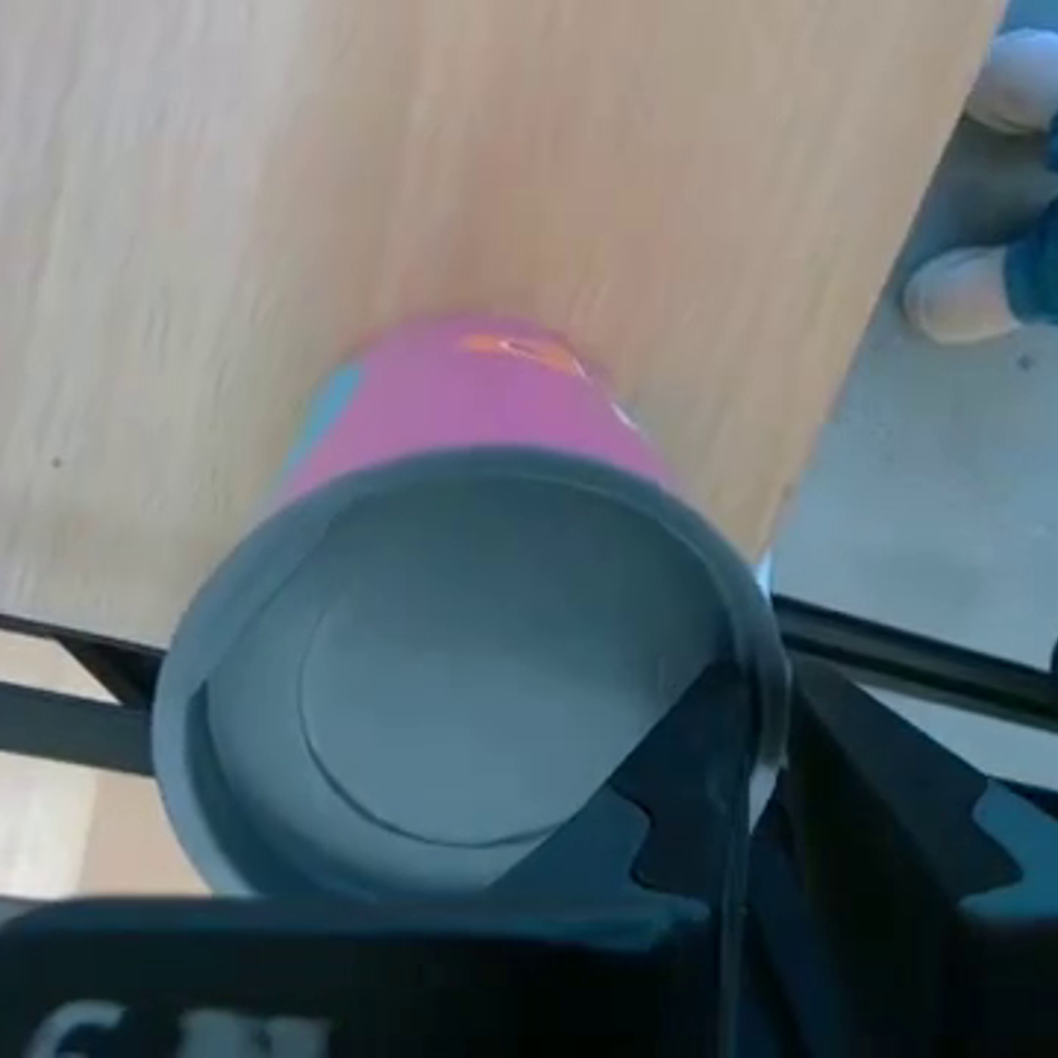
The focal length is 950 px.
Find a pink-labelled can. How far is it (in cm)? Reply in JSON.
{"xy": [454, 630], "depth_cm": 11.6}
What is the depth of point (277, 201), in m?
0.153
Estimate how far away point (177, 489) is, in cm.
16.7
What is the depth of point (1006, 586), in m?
1.402
